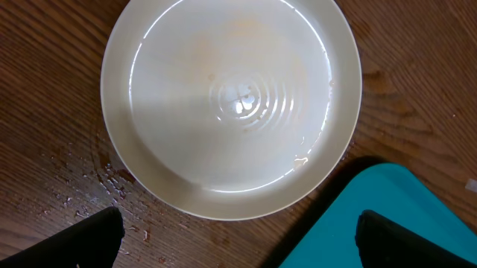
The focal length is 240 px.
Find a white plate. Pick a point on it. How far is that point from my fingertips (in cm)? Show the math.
Where the fingertips would meet: pixel (237, 220), depth ≈ 9.5 cm
White plate: pixel (231, 73), depth ≈ 19.0 cm
Ahead = object depth − fingertip depth = 19.0 − 9.5 = 9.5 cm
Right of the fingertips ≈ -0.6 cm
Down from the fingertips ≈ -8.2 cm
Straight-line distance = √(ahead² + right² + down²) = √(9.5² + (-0.6)² + (-8.2)²) = 12.6 cm
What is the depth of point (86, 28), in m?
0.167
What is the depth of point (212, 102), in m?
0.191
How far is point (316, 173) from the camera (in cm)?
20.4
